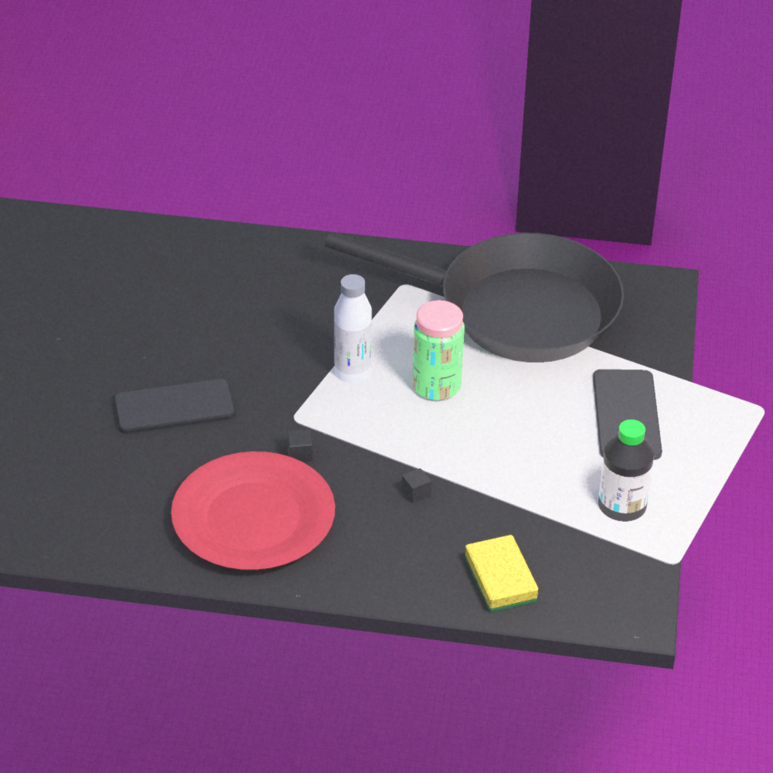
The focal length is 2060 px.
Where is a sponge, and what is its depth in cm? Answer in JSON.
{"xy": [501, 573], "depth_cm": 238.9}
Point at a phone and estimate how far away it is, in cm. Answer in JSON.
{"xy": [625, 403], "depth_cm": 262.4}
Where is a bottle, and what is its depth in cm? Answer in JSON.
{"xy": [352, 332], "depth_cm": 259.9}
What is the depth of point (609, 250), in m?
4.135
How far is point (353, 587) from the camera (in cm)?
240.3
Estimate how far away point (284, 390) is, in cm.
265.0
